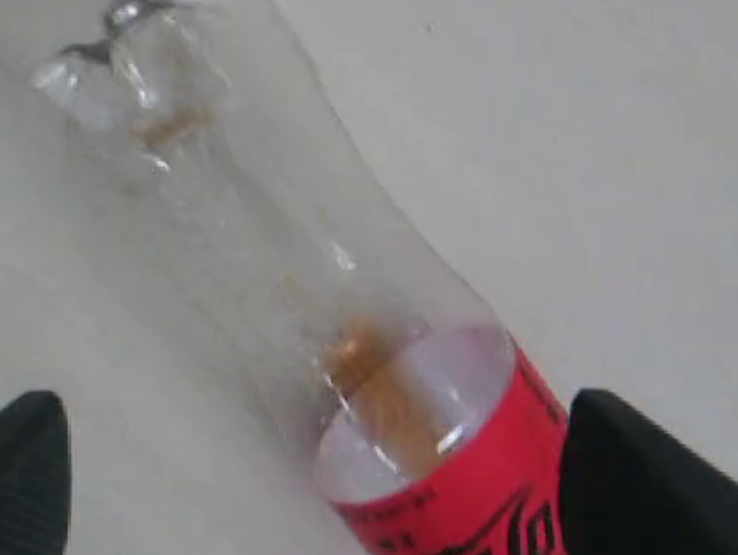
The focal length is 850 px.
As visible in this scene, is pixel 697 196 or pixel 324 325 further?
pixel 697 196

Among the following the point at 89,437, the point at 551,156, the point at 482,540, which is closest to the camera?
the point at 482,540

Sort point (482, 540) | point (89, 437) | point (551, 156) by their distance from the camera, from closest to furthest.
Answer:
point (482, 540) → point (89, 437) → point (551, 156)

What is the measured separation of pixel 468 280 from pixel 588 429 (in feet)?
0.470

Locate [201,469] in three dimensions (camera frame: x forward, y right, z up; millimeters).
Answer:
(232, -45, -51)

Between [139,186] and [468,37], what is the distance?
0.341ft

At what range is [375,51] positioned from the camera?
0.238 m

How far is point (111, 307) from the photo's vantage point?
22.1 cm

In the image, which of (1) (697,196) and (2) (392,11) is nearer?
(2) (392,11)

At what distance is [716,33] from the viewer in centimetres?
27.4

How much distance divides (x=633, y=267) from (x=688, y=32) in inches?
3.00

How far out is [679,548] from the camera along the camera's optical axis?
0.089 metres

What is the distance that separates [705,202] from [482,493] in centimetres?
13.9

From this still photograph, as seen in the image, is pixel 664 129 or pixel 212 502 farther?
pixel 664 129

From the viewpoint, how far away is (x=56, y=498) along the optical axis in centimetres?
10.5

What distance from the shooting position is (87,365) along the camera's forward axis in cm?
22.0

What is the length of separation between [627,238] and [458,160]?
0.203ft

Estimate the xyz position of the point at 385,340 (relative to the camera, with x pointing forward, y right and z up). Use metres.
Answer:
(0.246, 0.005, -0.018)

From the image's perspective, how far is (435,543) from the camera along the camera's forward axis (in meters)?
0.194

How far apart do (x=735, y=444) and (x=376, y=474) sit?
0.148 metres

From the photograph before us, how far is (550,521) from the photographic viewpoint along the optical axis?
19.7 cm

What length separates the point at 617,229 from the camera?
0.268 m

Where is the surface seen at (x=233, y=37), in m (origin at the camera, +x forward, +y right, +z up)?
(0.225, -0.036, 0.064)
